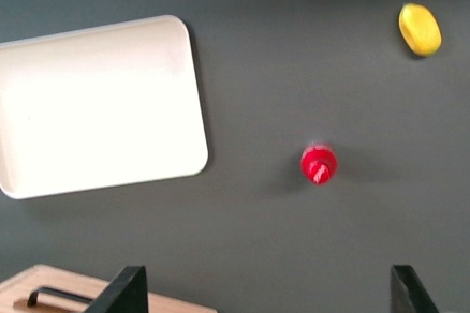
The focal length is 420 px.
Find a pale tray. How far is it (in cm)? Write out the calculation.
Position in the image: (93, 108)
Edges: (79, 31), (105, 185)
Size in the image = √((105 − 79)² + (185 − 31)²) = 156 px
Actual size ≈ 26.5 cm
Depth = focal length × actual size ÷ size in the image = 420 × 26.5 ÷ 156 = 71.3 cm
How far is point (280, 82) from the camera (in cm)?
68.6
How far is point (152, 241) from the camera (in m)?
0.71
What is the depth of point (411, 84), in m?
0.68
